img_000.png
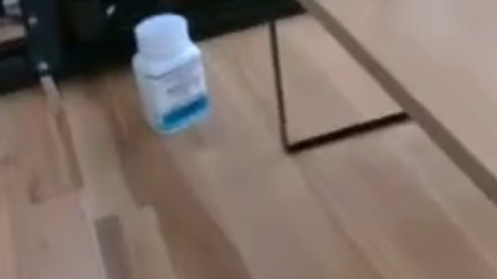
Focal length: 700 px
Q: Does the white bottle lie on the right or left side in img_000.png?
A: Left
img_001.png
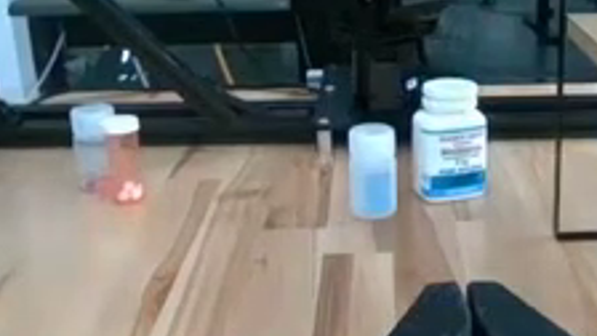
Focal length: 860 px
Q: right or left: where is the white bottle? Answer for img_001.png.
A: Right
